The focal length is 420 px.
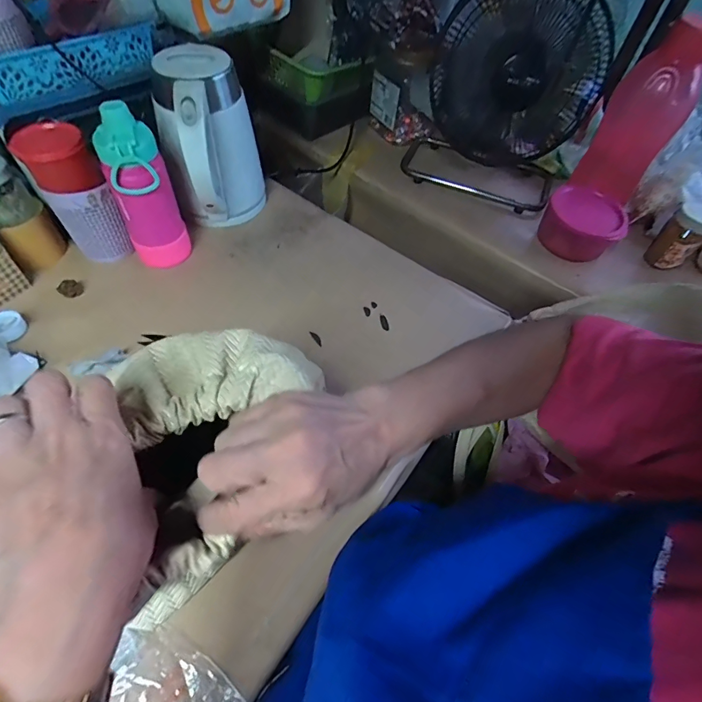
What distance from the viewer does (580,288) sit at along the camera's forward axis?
0.709 metres

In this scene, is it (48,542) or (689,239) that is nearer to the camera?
(48,542)

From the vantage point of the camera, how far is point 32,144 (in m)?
0.505

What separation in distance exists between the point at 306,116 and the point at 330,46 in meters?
0.156

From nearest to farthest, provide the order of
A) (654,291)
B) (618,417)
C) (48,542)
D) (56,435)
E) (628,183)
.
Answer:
(48,542)
(56,435)
(618,417)
(654,291)
(628,183)

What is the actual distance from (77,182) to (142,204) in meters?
0.076

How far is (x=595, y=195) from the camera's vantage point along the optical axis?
747 millimetres

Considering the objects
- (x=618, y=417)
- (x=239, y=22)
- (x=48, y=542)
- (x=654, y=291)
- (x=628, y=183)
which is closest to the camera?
(x=48, y=542)

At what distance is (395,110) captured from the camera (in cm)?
86.0

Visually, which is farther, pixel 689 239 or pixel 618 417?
pixel 689 239

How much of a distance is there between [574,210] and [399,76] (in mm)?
413

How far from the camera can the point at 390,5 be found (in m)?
0.773

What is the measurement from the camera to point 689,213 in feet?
2.302

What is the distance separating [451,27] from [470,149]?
0.211m

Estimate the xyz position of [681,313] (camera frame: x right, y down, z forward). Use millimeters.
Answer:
(440, -50, 562)

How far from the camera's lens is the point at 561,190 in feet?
2.402

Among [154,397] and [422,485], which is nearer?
[154,397]

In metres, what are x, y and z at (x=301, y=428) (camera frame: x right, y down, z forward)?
(-0.027, 0.042, 0.229)

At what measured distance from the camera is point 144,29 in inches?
23.27

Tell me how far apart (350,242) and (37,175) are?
42.5cm

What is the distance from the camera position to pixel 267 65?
2.796 feet

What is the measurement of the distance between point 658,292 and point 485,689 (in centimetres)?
60.2

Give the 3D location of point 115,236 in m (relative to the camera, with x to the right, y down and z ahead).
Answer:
(-0.336, -0.163, 0.601)
